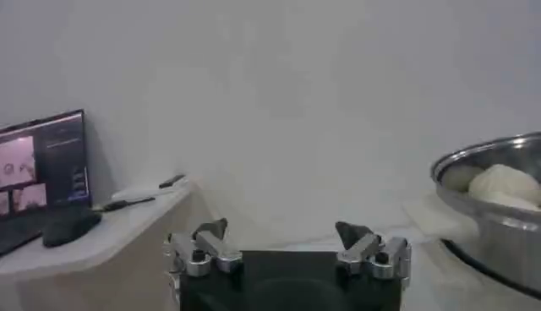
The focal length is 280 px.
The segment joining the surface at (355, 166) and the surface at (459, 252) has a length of 37 cm.
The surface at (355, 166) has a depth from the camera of 66 cm.
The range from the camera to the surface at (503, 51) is 58 cm.
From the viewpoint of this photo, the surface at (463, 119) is 61 cm away.
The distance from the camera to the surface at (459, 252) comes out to 30 cm.
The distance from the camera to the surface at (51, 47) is 72 cm.
